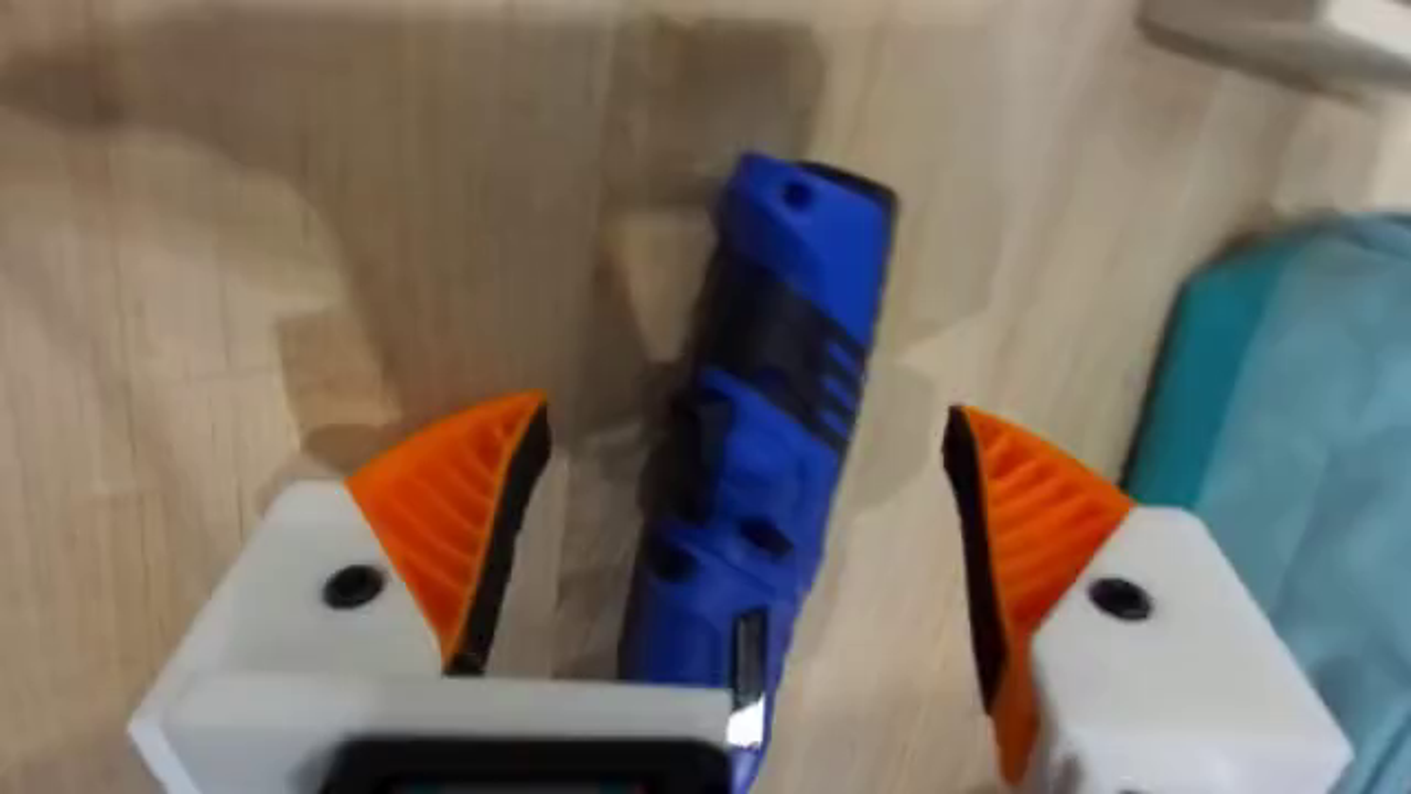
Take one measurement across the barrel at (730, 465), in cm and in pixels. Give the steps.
Real size ≈ 4.4 cm
Edge pixels: (661, 448), (835, 491)
Apparent size = sqrt((835 - 661)^2 + (491 - 448)^2) = 179 px
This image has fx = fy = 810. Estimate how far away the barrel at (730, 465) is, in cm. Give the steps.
Depth = focal length * real size / apparent size = 810 * 4.4 / 179 = 19.9 cm
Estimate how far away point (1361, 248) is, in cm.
23.3
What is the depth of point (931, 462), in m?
0.264
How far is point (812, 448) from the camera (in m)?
0.189
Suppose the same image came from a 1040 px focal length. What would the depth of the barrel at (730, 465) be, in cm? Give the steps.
Depth = focal length * real size / apparent size = 1040 * 4.4 / 179 = 25.6 cm
